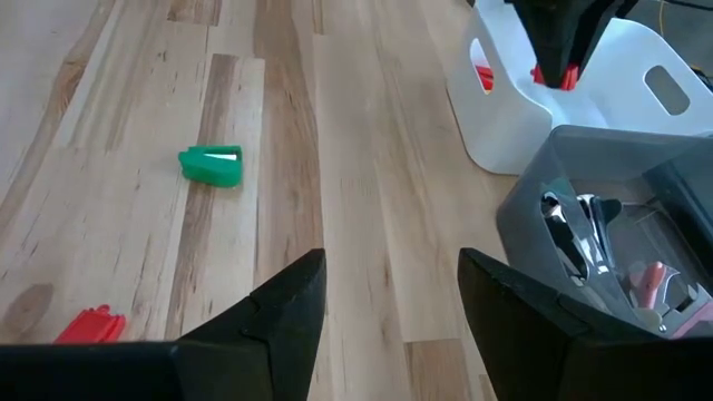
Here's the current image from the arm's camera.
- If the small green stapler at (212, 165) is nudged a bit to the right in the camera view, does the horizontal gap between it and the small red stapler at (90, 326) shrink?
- no
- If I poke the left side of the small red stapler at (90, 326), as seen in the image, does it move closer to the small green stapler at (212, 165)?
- yes
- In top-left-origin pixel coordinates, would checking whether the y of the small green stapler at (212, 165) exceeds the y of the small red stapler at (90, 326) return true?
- no
